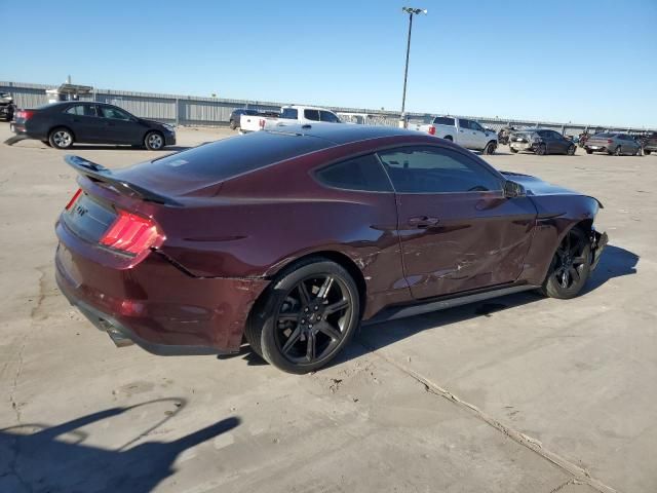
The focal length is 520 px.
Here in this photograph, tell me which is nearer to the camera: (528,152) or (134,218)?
(134,218)

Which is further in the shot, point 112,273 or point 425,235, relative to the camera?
point 425,235

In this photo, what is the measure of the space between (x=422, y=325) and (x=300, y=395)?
59.0 inches

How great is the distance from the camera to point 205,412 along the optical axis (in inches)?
114

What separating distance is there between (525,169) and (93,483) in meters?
18.4

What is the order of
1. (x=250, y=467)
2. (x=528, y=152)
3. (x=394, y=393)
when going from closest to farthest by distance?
(x=250, y=467), (x=394, y=393), (x=528, y=152)

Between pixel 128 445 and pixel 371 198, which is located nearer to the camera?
pixel 128 445

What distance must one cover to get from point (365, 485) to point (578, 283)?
361cm

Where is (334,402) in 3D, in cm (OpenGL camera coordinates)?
(3, -93, -309)

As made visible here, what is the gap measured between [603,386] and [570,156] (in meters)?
28.8

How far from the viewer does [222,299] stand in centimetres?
290

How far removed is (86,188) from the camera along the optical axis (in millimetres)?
3189

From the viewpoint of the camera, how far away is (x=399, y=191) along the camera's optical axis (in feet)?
11.9

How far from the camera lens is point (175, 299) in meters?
2.78

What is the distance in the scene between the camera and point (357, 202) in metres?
3.39

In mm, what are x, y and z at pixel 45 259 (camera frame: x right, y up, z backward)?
(-2857, -130, -5227)

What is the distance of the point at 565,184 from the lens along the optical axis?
14.3 meters

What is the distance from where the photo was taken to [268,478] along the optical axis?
244 centimetres

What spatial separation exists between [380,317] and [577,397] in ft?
4.45

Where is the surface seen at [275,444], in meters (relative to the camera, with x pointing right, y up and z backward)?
(-0.27, -1.02, -2.68)

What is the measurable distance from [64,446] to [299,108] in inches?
856

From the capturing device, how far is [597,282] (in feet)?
19.0

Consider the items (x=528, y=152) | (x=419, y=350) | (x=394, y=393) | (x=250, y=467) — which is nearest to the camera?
(x=250, y=467)
